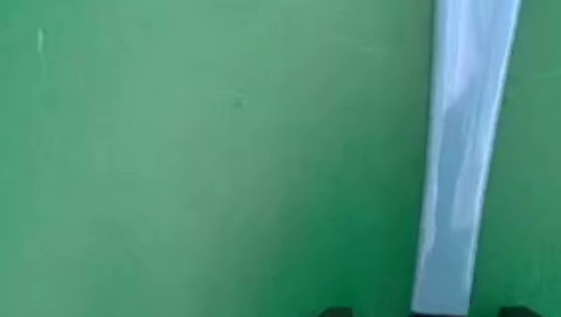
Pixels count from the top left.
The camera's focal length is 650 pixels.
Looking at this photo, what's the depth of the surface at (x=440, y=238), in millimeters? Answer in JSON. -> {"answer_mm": 95}
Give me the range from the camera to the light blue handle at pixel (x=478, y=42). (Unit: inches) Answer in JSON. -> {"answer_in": 3.7}
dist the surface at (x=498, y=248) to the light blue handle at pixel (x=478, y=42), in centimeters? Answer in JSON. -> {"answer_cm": 3.1}
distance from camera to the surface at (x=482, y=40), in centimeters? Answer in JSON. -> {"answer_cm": 9.4}
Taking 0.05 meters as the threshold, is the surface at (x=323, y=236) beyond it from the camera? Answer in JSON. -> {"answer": true}
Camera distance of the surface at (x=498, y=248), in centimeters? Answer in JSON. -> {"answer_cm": 9.5}
